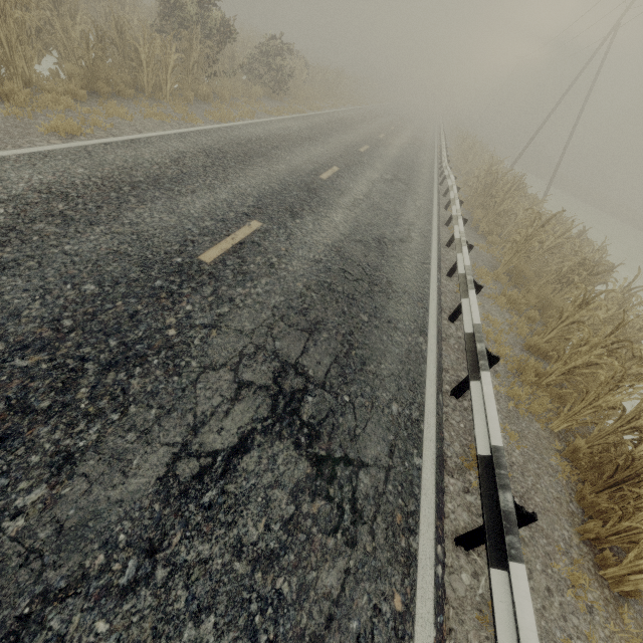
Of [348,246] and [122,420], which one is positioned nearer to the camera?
[122,420]

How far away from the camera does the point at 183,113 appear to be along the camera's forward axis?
981 centimetres

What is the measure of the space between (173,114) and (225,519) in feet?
34.6

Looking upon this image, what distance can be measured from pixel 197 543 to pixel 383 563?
4.89 ft

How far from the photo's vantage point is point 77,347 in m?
2.94

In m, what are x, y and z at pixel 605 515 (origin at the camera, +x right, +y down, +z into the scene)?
(3.43, 2.35, 3.89)

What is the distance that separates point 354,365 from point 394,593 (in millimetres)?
2260

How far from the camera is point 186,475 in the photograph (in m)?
2.52

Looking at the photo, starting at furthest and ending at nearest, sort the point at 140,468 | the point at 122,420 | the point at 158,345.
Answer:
1. the point at 158,345
2. the point at 122,420
3. the point at 140,468

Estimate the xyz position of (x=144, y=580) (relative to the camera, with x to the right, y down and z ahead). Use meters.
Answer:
(-1.11, 1.62, 2.02)

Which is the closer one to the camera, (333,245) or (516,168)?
(333,245)

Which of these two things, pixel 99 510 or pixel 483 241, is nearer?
pixel 99 510

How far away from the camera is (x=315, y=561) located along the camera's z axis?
2.45 meters

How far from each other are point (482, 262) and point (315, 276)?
664 cm

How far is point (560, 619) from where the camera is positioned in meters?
2.99

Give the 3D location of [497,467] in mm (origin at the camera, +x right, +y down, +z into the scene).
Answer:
(1510, 1252, 2754)

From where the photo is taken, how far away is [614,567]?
344 centimetres

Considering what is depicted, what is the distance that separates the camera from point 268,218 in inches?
242

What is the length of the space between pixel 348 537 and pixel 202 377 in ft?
6.35

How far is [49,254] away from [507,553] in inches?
203

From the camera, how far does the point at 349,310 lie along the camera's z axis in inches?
195

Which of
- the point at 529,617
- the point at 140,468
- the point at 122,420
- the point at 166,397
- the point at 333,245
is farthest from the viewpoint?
the point at 333,245
